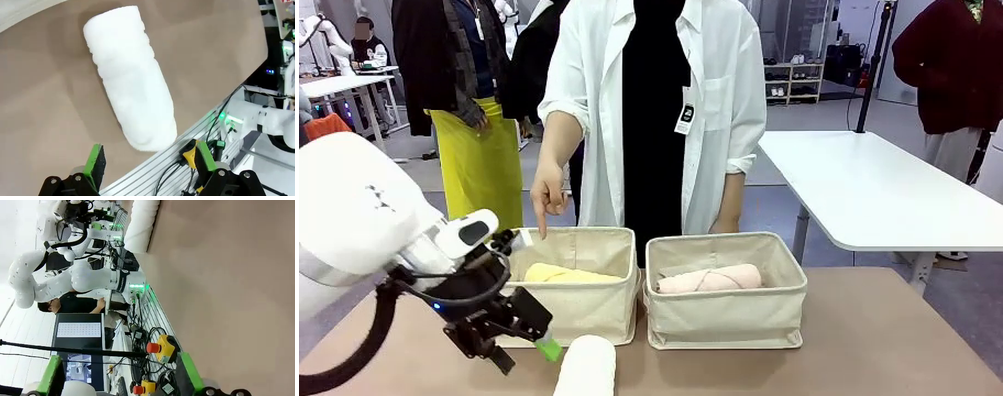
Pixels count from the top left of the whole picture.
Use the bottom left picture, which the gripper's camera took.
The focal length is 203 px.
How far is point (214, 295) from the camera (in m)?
0.31
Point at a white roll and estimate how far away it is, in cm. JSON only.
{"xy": [142, 214], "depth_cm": 59.7}
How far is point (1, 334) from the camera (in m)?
3.21
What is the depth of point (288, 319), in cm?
16.9
